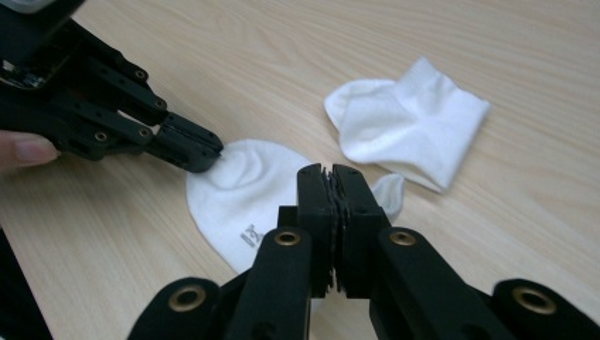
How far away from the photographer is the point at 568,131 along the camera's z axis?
8.06 inches

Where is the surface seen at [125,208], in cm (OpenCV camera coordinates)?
(-11.7, 2.6, 20.6)

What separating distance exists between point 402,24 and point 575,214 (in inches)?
8.02

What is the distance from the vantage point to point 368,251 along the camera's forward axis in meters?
0.07

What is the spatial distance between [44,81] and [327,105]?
0.16m

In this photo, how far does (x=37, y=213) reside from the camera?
0.21 metres

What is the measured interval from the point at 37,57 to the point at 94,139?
49 mm

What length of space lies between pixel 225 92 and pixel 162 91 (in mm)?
59

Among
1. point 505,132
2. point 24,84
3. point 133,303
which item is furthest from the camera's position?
point 505,132

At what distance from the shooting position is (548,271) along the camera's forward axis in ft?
0.52

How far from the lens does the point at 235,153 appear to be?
0.703ft

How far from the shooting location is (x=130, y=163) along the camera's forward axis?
0.743 ft

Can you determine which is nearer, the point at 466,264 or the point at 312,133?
the point at 466,264

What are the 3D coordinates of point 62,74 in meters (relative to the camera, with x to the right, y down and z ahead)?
(-0.129, -0.052, 0.166)

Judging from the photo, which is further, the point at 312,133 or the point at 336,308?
the point at 312,133

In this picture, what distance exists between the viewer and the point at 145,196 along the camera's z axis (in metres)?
0.21

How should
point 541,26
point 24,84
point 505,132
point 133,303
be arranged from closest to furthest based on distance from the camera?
1. point 24,84
2. point 133,303
3. point 505,132
4. point 541,26

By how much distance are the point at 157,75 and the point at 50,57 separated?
123 mm

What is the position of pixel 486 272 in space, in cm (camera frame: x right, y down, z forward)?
(9.9, 5.4, 16.2)

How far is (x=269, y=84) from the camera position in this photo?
0.26m

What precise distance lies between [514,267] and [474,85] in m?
0.14

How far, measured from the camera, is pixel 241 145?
221mm

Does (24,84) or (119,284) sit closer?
(24,84)
